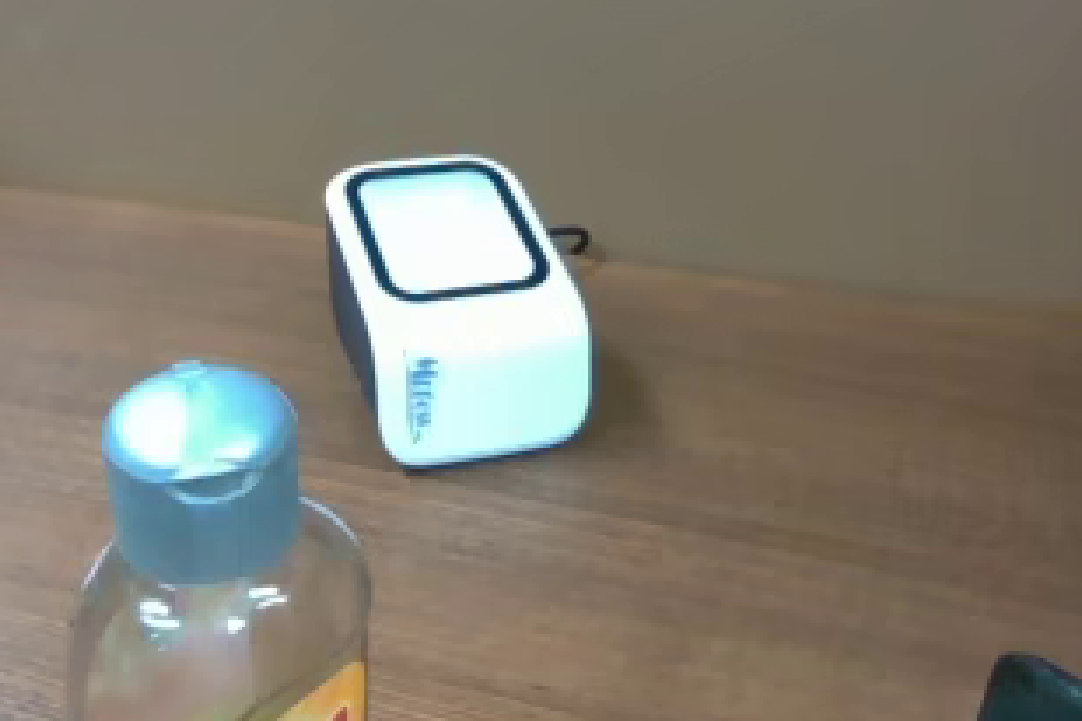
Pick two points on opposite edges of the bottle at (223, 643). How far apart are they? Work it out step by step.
True span ≈ 5.2 cm
Edge pixels: (71, 646), (365, 642)
Span in pixels = √((365 - 71)² + (646 - 642)²) = 294 px
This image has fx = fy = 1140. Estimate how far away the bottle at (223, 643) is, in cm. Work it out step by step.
Distance from the camera = focal length × true span / span in pixels = 1140 × 5.2 / 294 = 20.2 cm
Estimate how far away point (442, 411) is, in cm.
44.3
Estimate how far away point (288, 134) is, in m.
0.664
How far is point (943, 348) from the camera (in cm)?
55.0
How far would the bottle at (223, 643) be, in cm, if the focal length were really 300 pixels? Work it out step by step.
Distance from the camera = focal length × true span / span in pixels = 300 × 5.2 / 294 = 5.3 cm
